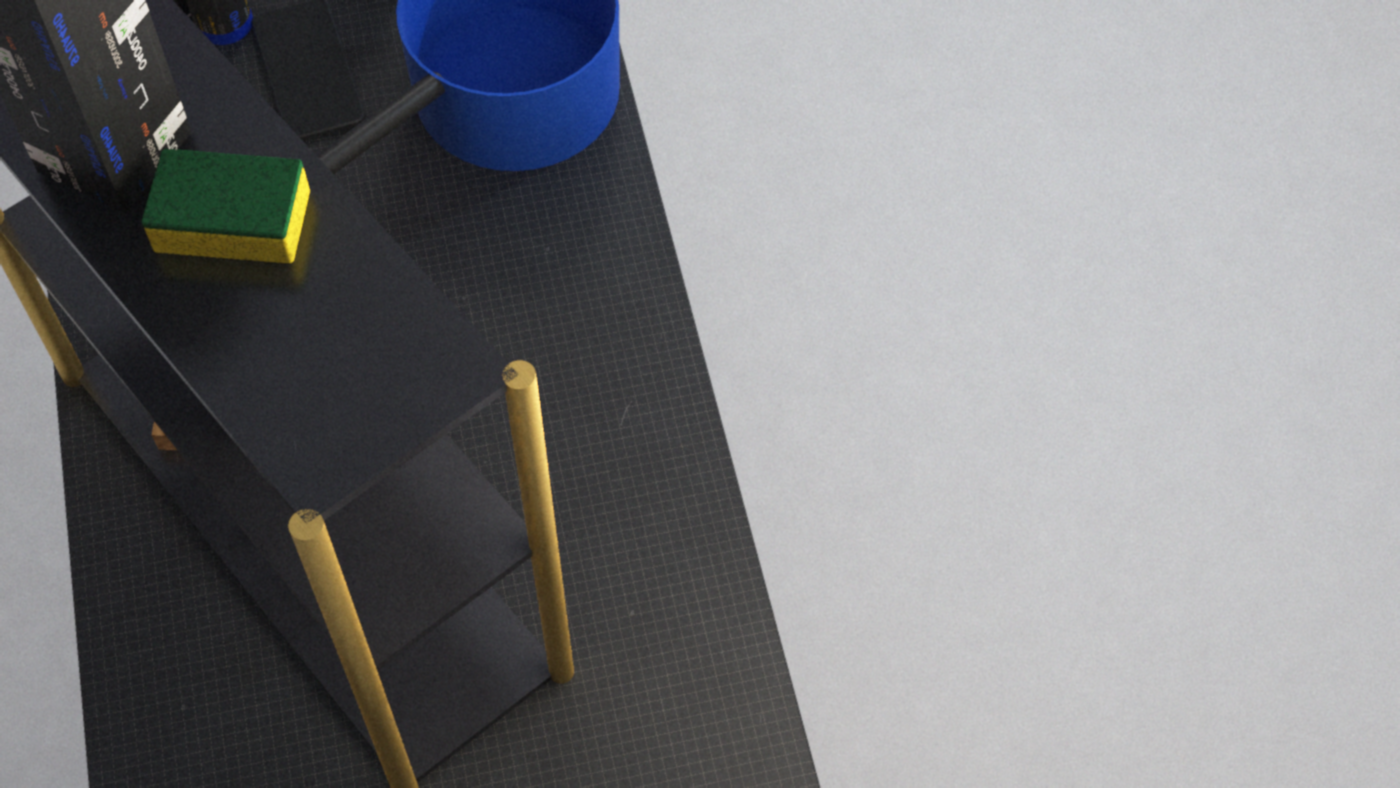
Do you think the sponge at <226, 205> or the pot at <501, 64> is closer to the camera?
the sponge
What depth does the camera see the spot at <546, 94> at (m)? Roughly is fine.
1.8 m
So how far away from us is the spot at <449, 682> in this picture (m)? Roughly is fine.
1.6 m
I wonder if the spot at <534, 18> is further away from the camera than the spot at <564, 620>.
yes
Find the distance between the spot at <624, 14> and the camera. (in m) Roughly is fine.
3.0 m
